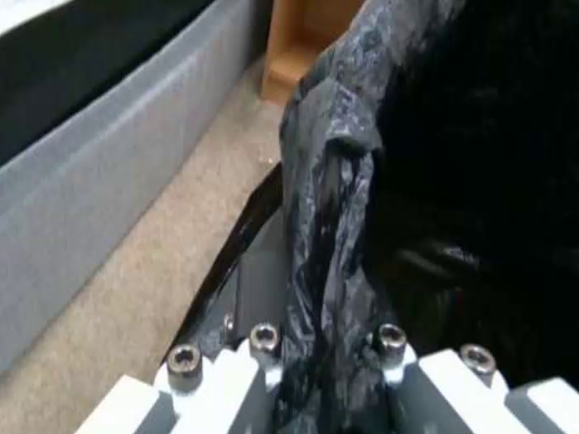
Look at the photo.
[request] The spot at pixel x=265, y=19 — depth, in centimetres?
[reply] 109.4
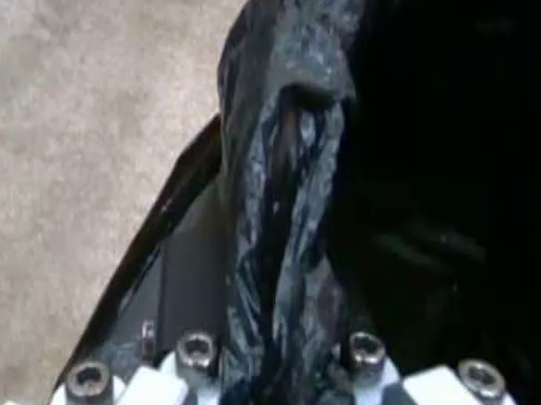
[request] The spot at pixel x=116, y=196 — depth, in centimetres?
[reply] 54.2
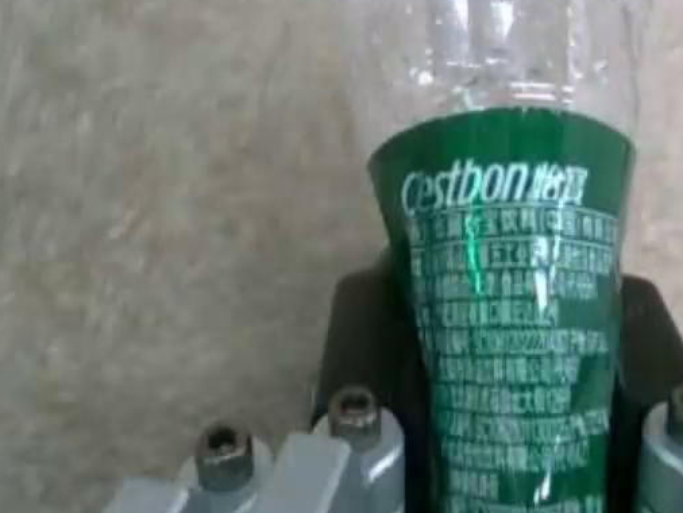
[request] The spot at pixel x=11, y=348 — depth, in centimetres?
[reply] 13.6
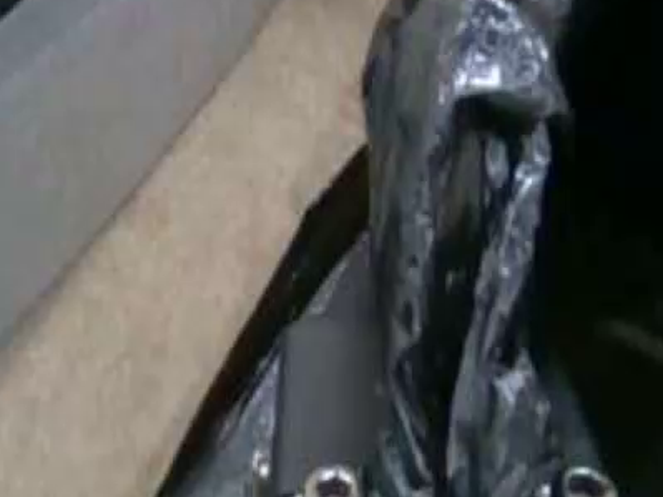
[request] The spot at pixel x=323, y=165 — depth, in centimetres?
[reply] 85.7
